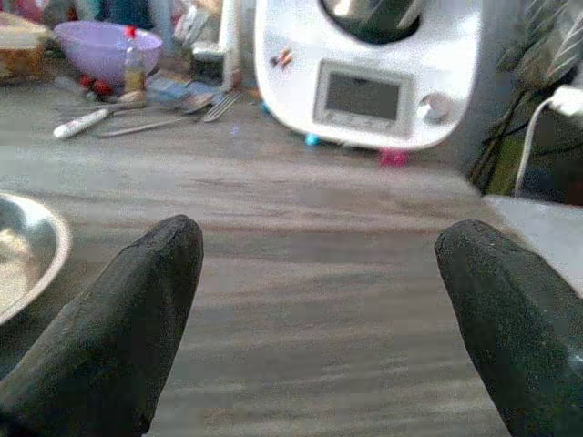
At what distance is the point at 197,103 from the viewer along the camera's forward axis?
0.494 m

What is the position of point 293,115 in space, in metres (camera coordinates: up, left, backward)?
(0.117, -0.001, -0.438)

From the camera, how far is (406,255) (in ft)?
0.943

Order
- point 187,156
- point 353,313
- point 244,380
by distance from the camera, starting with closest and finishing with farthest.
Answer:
point 244,380 < point 353,313 < point 187,156

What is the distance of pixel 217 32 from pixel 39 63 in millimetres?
262

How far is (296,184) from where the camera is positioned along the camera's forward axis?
362 mm

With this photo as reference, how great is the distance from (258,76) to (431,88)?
212 mm

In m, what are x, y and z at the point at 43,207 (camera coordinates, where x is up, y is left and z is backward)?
(0.004, 0.143, -0.212)

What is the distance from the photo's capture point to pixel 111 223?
0.259m

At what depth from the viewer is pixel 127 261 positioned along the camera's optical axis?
73mm

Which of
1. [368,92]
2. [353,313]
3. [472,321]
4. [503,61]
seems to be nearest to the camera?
[472,321]

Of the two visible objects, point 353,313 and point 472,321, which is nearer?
point 472,321

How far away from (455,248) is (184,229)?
6.7 centimetres

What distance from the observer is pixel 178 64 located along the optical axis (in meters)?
0.599

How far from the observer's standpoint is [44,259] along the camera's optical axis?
8.25 inches

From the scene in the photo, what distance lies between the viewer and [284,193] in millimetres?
341

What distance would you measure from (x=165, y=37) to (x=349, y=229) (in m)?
0.513

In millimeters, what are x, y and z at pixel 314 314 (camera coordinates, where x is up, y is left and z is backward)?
(-59, -13, -217)

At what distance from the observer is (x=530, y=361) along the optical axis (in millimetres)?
63

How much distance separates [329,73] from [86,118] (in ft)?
0.914

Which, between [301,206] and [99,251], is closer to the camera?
[99,251]

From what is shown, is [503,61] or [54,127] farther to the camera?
[503,61]

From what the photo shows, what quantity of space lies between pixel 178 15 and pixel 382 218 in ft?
1.627
